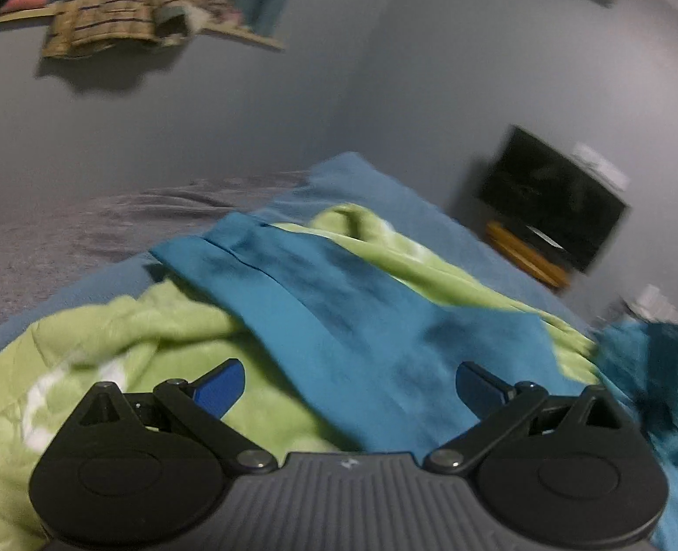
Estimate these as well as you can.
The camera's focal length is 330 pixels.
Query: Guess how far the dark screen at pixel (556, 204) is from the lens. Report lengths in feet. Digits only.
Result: 5.0
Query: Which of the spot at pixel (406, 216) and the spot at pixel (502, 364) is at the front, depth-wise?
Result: spot at pixel (502, 364)
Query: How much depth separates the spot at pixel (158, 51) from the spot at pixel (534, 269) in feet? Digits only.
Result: 1.8
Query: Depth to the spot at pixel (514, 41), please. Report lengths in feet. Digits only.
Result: 4.8
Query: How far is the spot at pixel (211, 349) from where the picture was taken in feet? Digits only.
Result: 0.7
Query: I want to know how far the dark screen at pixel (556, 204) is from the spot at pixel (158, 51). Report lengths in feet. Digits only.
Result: 6.9
